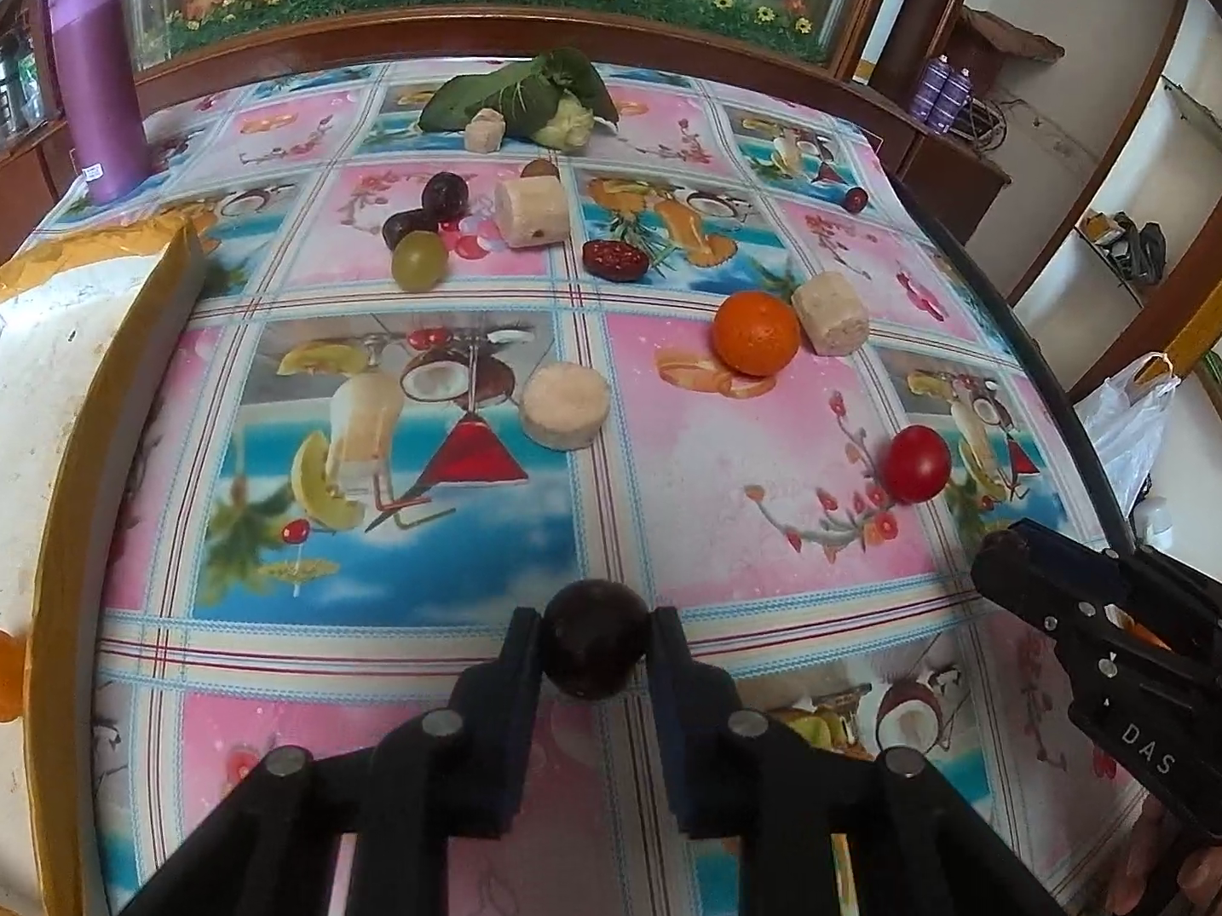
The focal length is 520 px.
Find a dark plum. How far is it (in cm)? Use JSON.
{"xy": [598, 639], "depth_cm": 11.1}
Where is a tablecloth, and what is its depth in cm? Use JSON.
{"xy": [729, 447], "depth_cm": 18.6}
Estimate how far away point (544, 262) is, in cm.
22.3
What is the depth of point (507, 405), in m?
0.179
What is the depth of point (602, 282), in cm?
22.1
